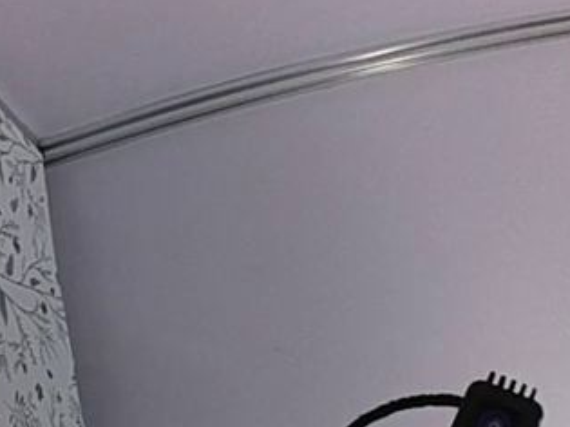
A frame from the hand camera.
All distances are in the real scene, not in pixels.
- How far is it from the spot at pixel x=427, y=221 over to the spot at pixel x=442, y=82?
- 210 mm
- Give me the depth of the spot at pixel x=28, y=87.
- 685 mm
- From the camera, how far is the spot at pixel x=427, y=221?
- 757 mm
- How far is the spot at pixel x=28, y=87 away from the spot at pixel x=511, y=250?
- 621 mm
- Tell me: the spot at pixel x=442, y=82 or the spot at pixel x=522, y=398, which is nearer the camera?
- the spot at pixel x=522, y=398
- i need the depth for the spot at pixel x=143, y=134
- 817 mm
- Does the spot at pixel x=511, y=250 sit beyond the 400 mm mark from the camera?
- yes
